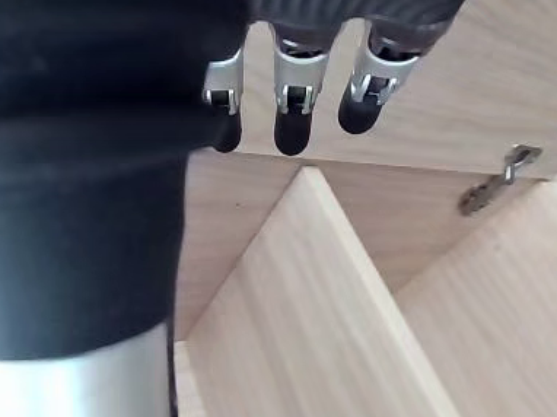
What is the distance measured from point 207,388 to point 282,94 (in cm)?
43.4

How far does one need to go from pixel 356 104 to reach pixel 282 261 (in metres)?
0.240

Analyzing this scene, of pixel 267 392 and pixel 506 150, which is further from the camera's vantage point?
pixel 506 150

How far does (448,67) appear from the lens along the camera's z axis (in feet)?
1.369

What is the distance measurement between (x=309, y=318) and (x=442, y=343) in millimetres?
410

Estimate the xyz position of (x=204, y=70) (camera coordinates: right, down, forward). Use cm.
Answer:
(-1.0, -1.8, 6.0)

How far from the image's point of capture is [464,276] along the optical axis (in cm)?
66.5

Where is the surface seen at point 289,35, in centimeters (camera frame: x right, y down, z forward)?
(0.2, -4.9, 13.3)

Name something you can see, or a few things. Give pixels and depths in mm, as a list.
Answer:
- wood shelf [353,379]: 324 mm

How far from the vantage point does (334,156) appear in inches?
16.45

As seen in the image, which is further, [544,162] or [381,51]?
[544,162]

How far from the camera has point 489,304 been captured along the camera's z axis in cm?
63.9

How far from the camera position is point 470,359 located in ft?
2.149

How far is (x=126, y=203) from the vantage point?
0.052 meters

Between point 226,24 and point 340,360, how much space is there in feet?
1.029

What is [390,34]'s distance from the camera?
124 millimetres

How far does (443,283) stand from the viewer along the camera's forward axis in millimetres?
690

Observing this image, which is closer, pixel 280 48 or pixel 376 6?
pixel 376 6
